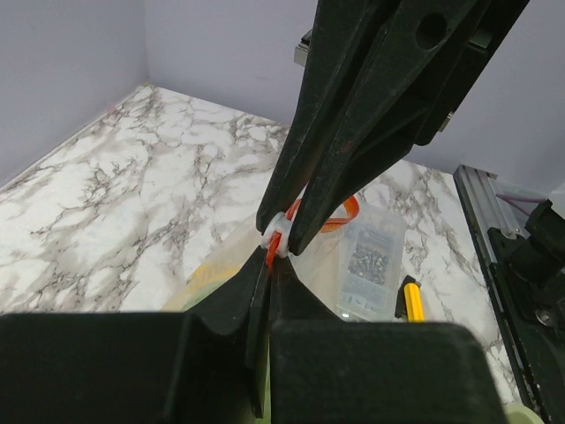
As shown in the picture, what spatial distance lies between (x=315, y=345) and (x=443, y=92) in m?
0.14

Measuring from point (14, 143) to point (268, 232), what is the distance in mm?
522

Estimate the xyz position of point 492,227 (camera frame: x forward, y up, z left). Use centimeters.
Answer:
(63.2, -2.1, -38.2)

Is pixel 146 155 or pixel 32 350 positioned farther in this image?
pixel 146 155

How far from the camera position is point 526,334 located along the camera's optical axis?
1.549ft

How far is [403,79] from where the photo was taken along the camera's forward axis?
0.334 ft

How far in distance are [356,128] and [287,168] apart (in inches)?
1.02

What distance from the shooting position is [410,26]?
0.10m

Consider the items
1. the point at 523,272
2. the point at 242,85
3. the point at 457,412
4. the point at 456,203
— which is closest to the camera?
the point at 457,412

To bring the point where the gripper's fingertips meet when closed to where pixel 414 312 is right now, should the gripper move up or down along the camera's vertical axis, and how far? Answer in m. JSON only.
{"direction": "down", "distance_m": 0.104}

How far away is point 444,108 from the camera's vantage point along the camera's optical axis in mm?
142

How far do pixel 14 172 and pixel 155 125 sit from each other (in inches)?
9.59

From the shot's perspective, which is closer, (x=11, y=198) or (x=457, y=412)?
(x=457, y=412)

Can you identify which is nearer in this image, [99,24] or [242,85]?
[99,24]

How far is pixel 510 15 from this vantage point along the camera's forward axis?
11.8 cm

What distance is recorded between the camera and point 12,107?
1.504 ft

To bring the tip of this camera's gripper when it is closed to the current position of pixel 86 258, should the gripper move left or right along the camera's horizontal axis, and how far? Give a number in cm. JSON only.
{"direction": "left", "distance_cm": 23.3}

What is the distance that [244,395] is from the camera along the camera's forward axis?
0.211 feet

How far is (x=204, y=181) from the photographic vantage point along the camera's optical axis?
0.56 metres

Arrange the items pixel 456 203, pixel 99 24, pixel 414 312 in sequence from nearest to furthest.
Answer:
pixel 414 312 < pixel 99 24 < pixel 456 203

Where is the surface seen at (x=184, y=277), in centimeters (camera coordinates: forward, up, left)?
(42.4, -7.6, 12.3)

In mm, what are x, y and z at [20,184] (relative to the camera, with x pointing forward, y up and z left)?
(475, 45, 367)

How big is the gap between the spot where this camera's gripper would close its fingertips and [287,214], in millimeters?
29

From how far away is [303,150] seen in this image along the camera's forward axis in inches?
4.53

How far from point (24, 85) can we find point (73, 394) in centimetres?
58.5

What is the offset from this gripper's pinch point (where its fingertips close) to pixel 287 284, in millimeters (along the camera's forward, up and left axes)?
(-49, -1, -7)

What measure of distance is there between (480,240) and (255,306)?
25.16 inches
